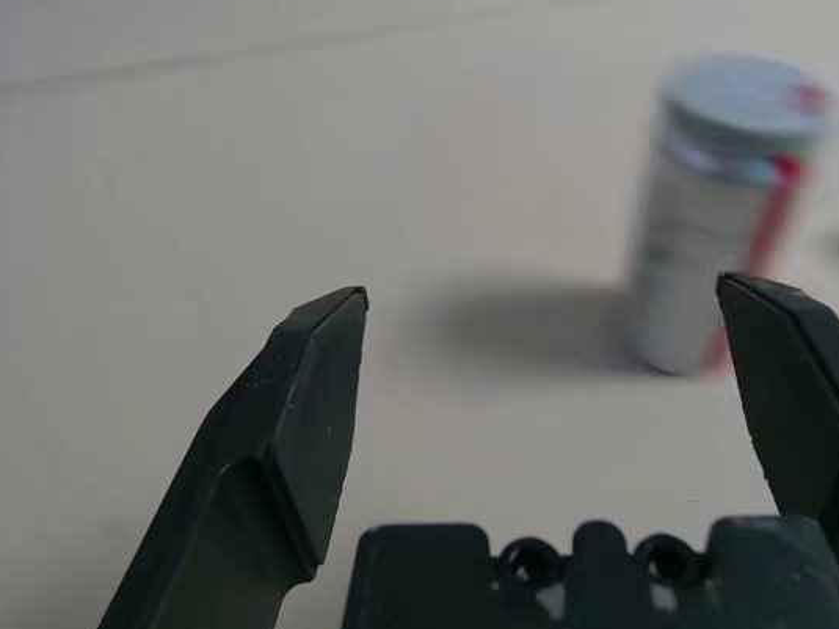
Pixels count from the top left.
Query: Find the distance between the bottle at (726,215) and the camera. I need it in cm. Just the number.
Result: 18.6
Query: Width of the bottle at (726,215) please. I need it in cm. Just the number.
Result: 4.5
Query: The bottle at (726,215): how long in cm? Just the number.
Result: 11.5
